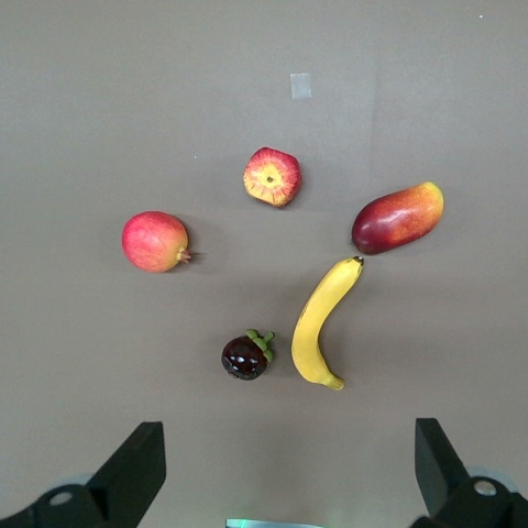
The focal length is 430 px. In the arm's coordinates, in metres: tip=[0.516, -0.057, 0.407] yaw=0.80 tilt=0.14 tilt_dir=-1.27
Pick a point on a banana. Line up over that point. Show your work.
Banana: pixel (307, 356)
Spot straight below the gripper: (331, 250)
Gap right in the picture: about -0.033 m
Gap up in the picture: about -0.135 m
Picture right, in the arm's axes = (cos(yaw), sin(yaw)) = (cos(0.80), sin(0.80)) = (0.697, 0.717)
Picture up, in the arm's axes = (-sin(yaw), cos(yaw)) = (-0.717, 0.697)
Move = gap right * picture right + gap up * picture up = -0.033 * (0.697, 0.717) + (-0.135) * (-0.717, 0.697) = (0.074, -0.118) m
Target = tip + move = (0.516, -0.057) + (0.074, -0.118) = (0.590, -0.175) m
Length of the move = sqrt(0.074^2 + (-0.118)^2) = 0.139 m
Lined up before moving (within 0.02 m)? 0.139 >= 0.02, so no
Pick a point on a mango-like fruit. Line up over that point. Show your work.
Mango-like fruit: pixel (405, 215)
Spot straight below the gripper: (331, 250)
Gap right in the picture: about 0.088 m
Gap up in the picture: about 0.050 m
Picture right, in the arm's axes = (cos(yaw), sin(yaw)) = (cos(0.80), sin(0.80)) = (0.697, 0.717)
Picture up, in the arm's axes = (-sin(yaw), cos(yaw)) = (-0.717, 0.697)
Move = gap right * picture right + gap up * picture up = 0.088 * (0.697, 0.717) + 0.050 * (-0.717, 0.697) = (0.025, 0.098) m
Target = tip + move = (0.516, -0.057) + (0.025, 0.098) = (0.541, 0.041) m
Length of the move = sqrt(0.025^2 + 0.098^2) = 0.101 m
Lined up before moving (within 0.02 m)? 0.101 >= 0.02, so no
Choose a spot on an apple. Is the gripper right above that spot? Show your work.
Apple: pixel (273, 173)
Spot straight below the gripper: (331, 250)
Gap right in the picture: about -0.064 m
Gap up in the picture: about 0.101 m
Picture right, in the arm's axes = (cos(yaw), sin(yaw)) = (cos(0.80), sin(0.80)) = (0.697, 0.717)
Picture up, in the arm's axes = (-sin(yaw), cos(yaw)) = (-0.717, 0.697)
Move = gap right * picture right + gap up * picture up = -0.064 * (0.697, 0.717) + 0.101 * (-0.717, 0.697) = (-0.117, 0.025) m
Target = tip + move = (0.516, -0.057) + (-0.117, 0.025) = (0.399, -0.032) m
Length of the move = sqrt((-0.117)^2 + 0.025^2) = 0.120 m
Lined up (within 0.02 m)? 0.120 >= 0.02, so no
